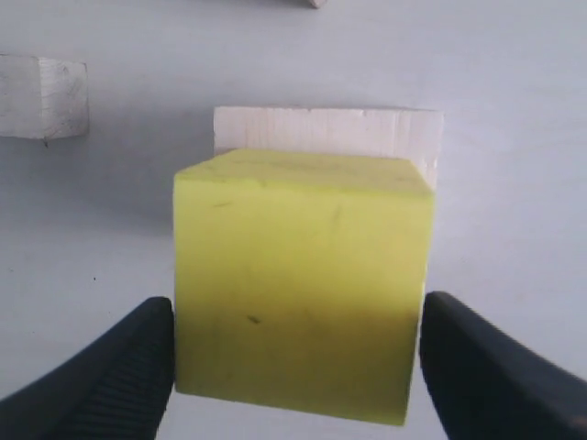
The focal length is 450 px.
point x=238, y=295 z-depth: 10.6 cm
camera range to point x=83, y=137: 26.1 cm
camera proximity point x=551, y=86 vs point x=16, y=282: Point x=551, y=86
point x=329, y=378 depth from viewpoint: 10.7 cm
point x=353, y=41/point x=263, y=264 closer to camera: Point x=263, y=264
